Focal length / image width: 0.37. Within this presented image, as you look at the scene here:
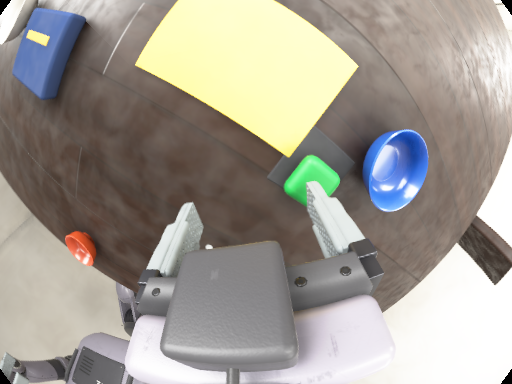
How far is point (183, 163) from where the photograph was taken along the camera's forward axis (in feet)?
0.57

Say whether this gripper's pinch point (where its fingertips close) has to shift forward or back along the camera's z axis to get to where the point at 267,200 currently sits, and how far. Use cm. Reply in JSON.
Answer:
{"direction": "forward", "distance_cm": 4.0}

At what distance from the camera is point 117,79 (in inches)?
5.08

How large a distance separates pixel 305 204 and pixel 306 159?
0.04 meters

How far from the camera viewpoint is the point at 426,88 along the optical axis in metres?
0.14

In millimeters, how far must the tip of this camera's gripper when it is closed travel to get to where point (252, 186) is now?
37

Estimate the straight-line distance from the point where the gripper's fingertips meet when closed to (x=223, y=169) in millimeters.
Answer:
50

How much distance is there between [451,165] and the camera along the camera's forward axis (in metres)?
0.19

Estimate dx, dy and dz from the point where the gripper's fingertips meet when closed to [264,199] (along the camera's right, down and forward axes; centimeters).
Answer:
(1.3, -0.4, 4.0)

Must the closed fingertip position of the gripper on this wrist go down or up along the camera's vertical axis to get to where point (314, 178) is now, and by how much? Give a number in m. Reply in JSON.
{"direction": "up", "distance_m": 0.024}

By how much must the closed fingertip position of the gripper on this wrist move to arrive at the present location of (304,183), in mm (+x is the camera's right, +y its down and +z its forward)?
(47, -20, 5)

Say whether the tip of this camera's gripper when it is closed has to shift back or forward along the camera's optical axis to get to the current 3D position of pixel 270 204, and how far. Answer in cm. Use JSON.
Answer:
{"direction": "forward", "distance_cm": 4.3}

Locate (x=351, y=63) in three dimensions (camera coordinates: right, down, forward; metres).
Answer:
(0.092, -0.123, 0.134)

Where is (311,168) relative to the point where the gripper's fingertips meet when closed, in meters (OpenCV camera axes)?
(0.052, -0.033, -0.001)

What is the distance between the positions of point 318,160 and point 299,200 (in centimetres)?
4.1

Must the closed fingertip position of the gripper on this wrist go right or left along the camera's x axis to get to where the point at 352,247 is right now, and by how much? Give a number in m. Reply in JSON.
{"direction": "right", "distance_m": 0.051}

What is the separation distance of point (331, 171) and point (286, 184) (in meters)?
0.04

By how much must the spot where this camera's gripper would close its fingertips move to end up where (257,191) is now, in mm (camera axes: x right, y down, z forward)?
(5, -13, 35)

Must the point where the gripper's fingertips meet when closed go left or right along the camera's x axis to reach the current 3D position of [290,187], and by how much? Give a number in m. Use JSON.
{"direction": "right", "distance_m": 0.035}

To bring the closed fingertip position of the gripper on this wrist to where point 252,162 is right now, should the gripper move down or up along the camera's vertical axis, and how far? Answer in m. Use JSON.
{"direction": "up", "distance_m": 0.041}
